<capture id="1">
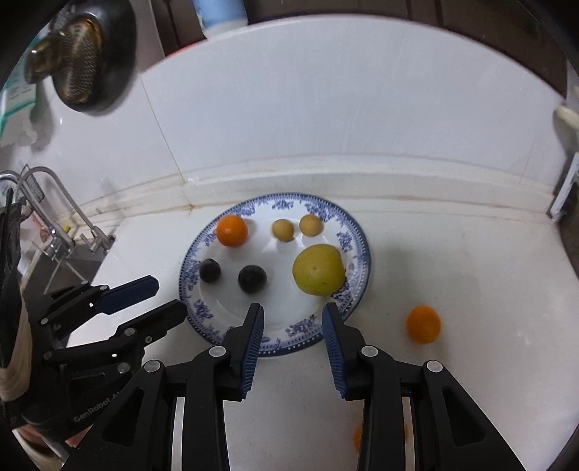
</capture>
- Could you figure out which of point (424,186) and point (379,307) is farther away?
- point (424,186)
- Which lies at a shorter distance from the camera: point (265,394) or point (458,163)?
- point (265,394)
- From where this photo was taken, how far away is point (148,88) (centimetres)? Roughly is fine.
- roughly 20 cm
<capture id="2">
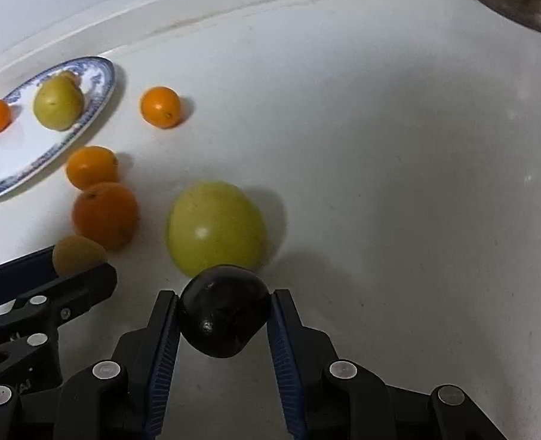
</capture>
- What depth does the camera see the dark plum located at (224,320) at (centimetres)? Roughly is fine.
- roughly 11 cm
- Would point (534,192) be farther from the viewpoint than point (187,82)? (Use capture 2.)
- no
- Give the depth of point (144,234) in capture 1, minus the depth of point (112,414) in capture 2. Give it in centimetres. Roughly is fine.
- 27 cm
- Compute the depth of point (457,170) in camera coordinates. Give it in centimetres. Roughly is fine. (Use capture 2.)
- roughly 20 cm
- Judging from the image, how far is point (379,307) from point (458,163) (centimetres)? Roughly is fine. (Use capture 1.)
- roughly 24 cm
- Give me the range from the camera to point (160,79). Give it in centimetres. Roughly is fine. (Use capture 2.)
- roughly 31 cm
